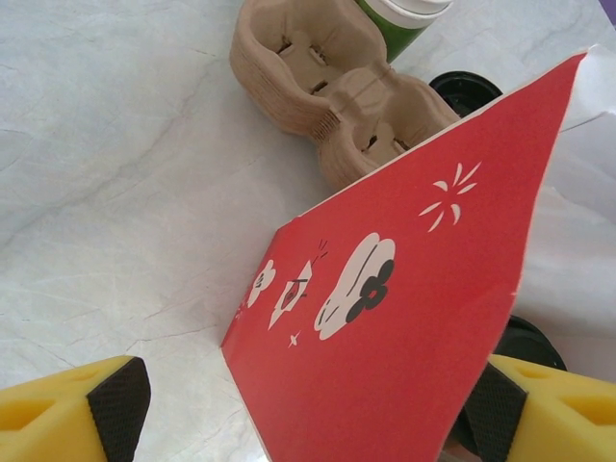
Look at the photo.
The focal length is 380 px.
To approach the green cup at column 400, row 19 from its side facing toward the gripper, should you come in from the left or right, in the camera's view?
=> left
If the gripper must move toward the green cup at column 400, row 19, should it shift left or right in the camera image?
=> right
